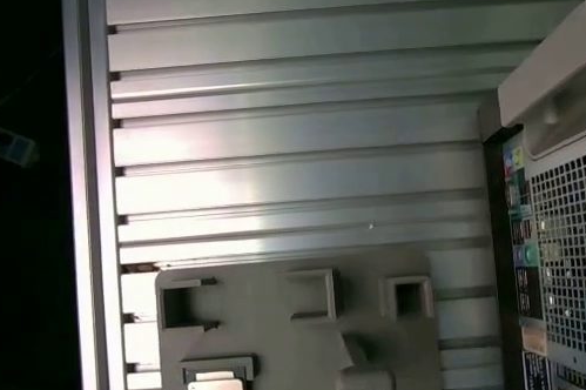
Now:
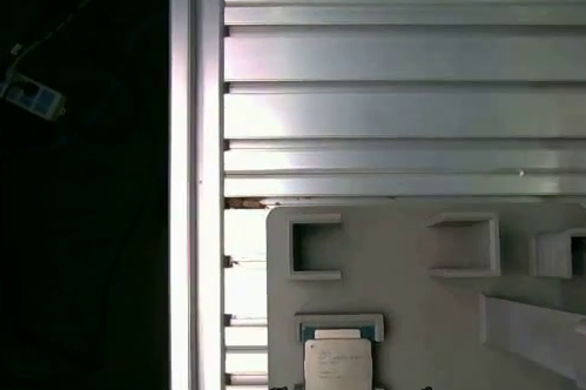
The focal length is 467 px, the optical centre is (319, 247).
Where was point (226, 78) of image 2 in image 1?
[116, 163]
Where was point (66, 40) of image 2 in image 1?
[36, 91]
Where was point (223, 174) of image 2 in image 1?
[119, 245]
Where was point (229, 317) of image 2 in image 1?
[133, 365]
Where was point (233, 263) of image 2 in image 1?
[134, 319]
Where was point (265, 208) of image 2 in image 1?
[158, 270]
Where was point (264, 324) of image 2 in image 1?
[159, 370]
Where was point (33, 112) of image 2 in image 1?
[9, 159]
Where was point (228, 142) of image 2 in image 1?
[124, 217]
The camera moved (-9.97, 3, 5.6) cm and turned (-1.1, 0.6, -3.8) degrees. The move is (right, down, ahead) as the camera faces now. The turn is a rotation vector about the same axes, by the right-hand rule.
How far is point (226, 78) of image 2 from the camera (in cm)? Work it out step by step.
Match in image 1: (116, 163)
Lens distortion: small
Without the rotation = (116, 163) rotated by (1.1, -0.6, 3.8) degrees = (116, 140)
Disparity in x = 116 - 226 = -110 px
Pixels from centre = 116 - 319 = -203 px
Depth = (focal length * move right - pixels from centre * move ahead) / disparity = (467 * (-9.97) - (-203) * 5.6) / (-110) = (-4655.99 - (-1136.8)) / (-110) = -3519.19 / (-110) = 32.0 cm
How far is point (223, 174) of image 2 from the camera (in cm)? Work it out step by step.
Match in image 1: (119, 245)
Lens distortion: small
Without the rotation = (119, 245) rotated by (1.1, -0.6, 3.8) degrees = (114, 223)
Disparity in x = 114 - 223 = -109 px
Pixels from centre = 114 - 319 = -205 px
Depth = (focal length * move right - pixels from centre * move ahead) / disparity = (467 * (-9.97) - (-205) * 5.6) / (-109) = (-4655.99 - (-1148)) / (-109) = -3507.99 / (-109) = 32.2 cm
